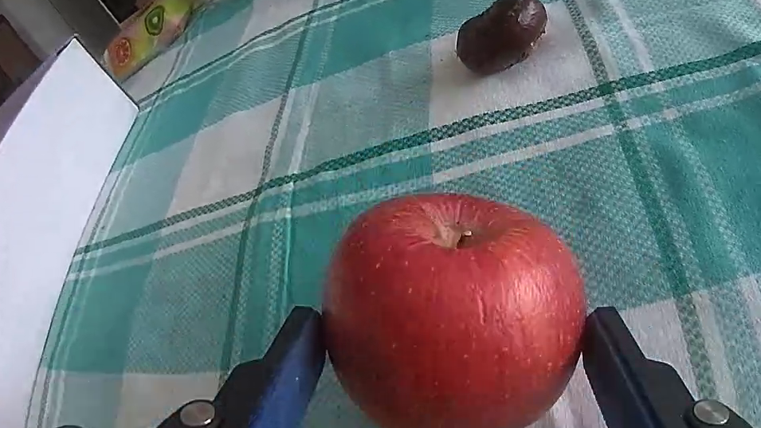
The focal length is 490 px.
Question: If pixels are streamed from the bottom row upward, does the red apple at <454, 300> arrive before the dark wrinkled fruit at <504, 34>?
Answer: yes

Question: To centre the dark wrinkled fruit at <504, 34> in the next shot, should the wrist yaw right or left?
Answer: right

Question: For an observer way out past the red apple and the dark wrinkled fruit at <504, 34>, facing the camera, which would be the foreground object, the red apple or the dark wrinkled fruit at <504, 34>?
Answer: the dark wrinkled fruit

Question: Compared with the spot now at the image centre, does the dark wrinkled fruit at <504, 34> slip out of the picture later or earlier when the camera turns right?
Answer: later

Question: Suppose someone insists the dark wrinkled fruit at <504, 34> is not farther from the camera than the red apple. Are they wrong or right?
Answer: wrong

